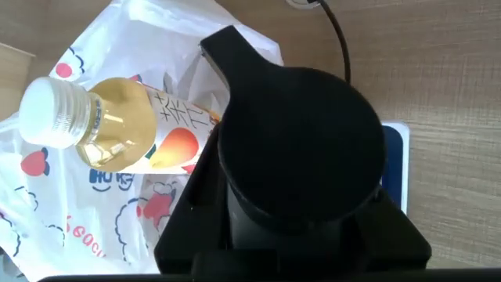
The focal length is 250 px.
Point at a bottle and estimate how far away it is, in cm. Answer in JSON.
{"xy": [138, 131], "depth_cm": 16.6}
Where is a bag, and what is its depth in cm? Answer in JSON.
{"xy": [84, 215], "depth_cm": 27.6}
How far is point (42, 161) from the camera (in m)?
0.26
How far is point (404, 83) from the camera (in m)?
0.22
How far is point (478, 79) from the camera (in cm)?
19.3
